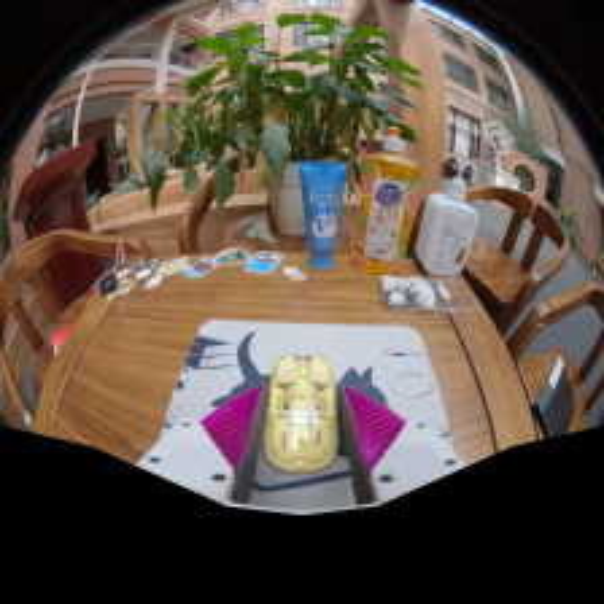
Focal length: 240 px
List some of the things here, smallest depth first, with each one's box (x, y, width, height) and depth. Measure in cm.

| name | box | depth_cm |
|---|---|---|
| orange dish soap bottle | [353, 127, 68, 148] | 25.6 |
| blue face wash tube | [299, 162, 49, 108] | 28.0 |
| white pump bottle | [415, 178, 65, 97] | 28.4 |
| clear plastic bag | [380, 275, 95, 38] | 29.0 |
| colorful sticker | [156, 259, 33, 16] | 37.2 |
| colorful sticker | [186, 256, 30, 22] | 37.4 |
| colorful sticker | [245, 251, 38, 24] | 37.4 |
| colorful sticker | [216, 248, 32, 19] | 39.1 |
| wooden chair | [178, 173, 181, 80] | 137.2 |

